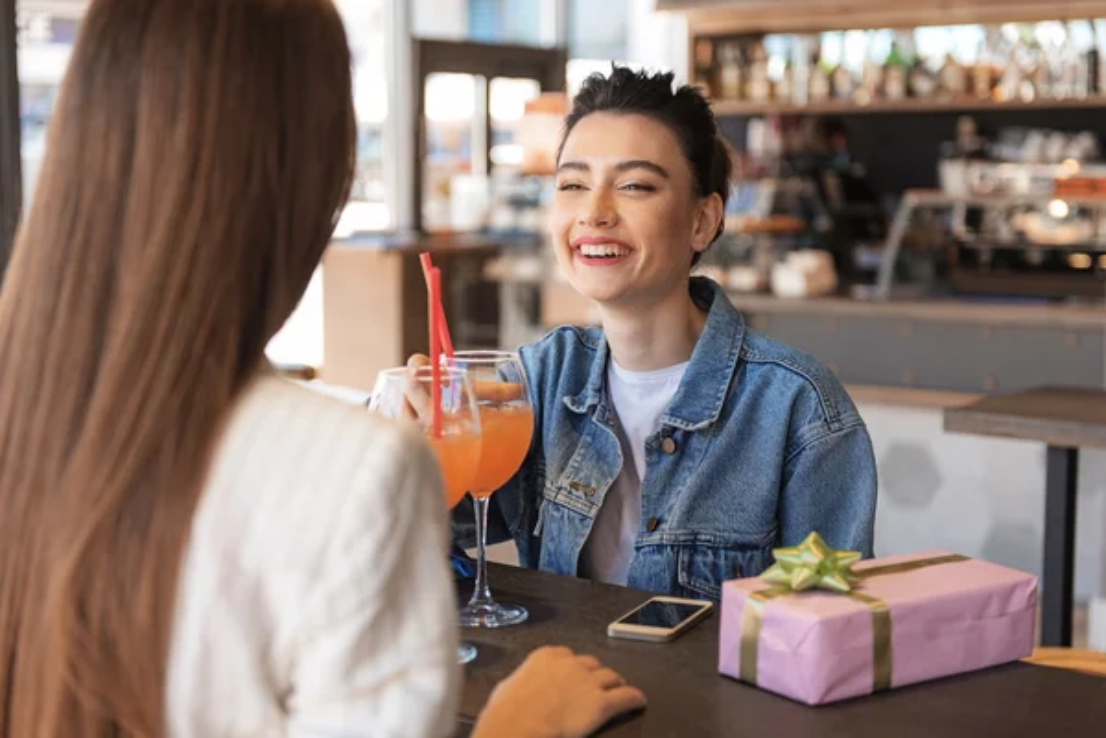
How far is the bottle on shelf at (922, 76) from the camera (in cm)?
593.4
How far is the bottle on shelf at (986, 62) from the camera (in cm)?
583.2
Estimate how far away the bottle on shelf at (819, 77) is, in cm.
609.0
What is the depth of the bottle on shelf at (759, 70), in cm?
615.6
